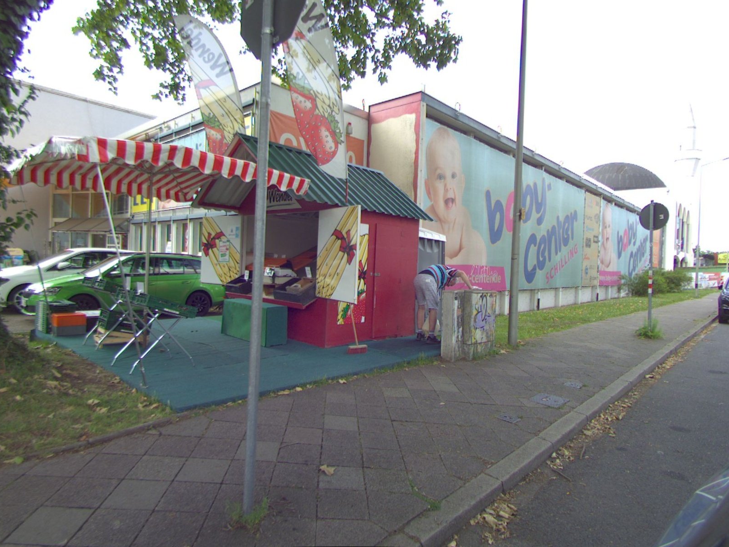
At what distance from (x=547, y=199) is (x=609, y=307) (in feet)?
26.4

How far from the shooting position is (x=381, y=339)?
7493mm

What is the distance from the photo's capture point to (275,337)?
6537 mm

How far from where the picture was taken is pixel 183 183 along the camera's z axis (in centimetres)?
754

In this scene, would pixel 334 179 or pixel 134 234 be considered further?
pixel 134 234

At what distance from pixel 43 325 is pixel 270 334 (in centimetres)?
361

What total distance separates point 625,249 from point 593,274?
29.2 ft

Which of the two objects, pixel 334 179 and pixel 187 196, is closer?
pixel 334 179

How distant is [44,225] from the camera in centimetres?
2106

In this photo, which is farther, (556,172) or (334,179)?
(556,172)

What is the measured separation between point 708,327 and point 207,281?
1366 cm

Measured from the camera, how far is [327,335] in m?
6.63

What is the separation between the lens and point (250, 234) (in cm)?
846

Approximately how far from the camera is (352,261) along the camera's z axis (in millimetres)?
6873

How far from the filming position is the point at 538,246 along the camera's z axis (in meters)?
23.3

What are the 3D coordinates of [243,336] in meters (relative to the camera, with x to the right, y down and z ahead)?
(-1.85, 0.93, 6.86)

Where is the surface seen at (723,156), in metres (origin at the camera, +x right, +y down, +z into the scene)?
(22.41, -7.04, 29.08)

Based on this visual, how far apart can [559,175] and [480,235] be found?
10540 millimetres

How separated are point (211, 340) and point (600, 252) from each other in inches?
1235

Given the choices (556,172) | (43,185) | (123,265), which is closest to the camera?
(123,265)

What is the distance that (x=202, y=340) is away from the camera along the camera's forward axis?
6659mm

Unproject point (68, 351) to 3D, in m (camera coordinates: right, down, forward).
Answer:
(-3.74, 0.95, 5.56)

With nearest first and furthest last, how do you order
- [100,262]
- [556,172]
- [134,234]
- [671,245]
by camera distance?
[100,262] → [134,234] → [556,172] → [671,245]
